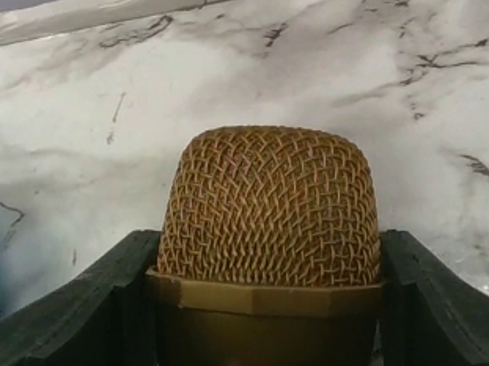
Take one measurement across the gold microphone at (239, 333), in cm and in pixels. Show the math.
Physical span ≈ 4.1 cm
Edge pixels: (156, 333), (373, 333)
Span in pixels = 373 - 156 = 217 px
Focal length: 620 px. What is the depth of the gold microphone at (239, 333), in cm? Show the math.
Depth = focal length × physical span / span in pixels = 620 × 4.1 / 217 = 11.7 cm
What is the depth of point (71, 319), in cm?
9.0
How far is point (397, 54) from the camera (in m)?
0.163
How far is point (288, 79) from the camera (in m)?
0.164
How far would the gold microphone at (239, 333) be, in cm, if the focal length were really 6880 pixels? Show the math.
Depth = focal length × physical span / span in pixels = 6880 × 4.1 / 217 = 130.0 cm
